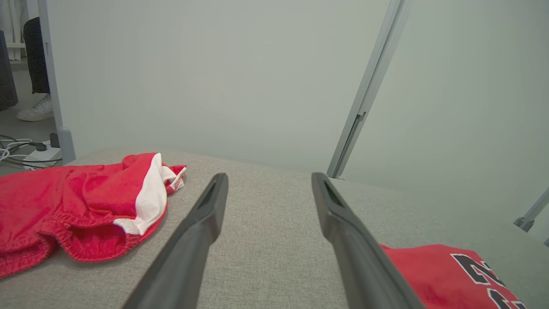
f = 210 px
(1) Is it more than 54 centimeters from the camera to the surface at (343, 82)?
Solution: Yes
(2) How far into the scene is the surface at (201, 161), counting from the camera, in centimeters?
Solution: 44.4 centimeters
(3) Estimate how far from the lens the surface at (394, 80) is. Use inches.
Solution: 27.6 inches
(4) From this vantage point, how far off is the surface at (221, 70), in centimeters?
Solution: 65.4 centimeters
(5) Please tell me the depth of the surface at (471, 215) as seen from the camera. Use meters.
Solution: 0.486 meters
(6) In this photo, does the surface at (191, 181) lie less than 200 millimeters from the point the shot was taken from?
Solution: No
